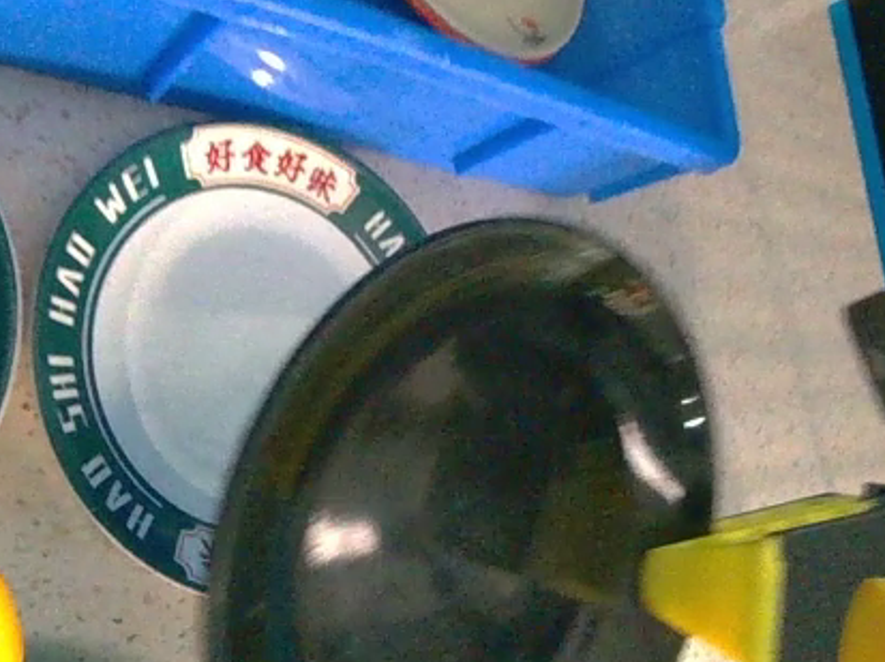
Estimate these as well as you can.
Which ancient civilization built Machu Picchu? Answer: Machu Picchu was built by the Inca in the 15th century.
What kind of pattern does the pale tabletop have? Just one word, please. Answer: Speckled
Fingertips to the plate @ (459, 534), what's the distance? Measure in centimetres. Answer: The gap from the gripper tips to the plate @ (459, 534) is around 11.5 cm.
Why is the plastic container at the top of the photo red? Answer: The plastic container at the top is actually blue, not red.
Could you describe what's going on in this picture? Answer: A yellow and black gripper is at the right, next to a dark, shiny round dish that looks slightly blurred. Behind the dish, a white plate with a green rim lies on a pale speckled surface. A blue plastic container at the top holds a light-coloured piece of dishware with a reddish edge.
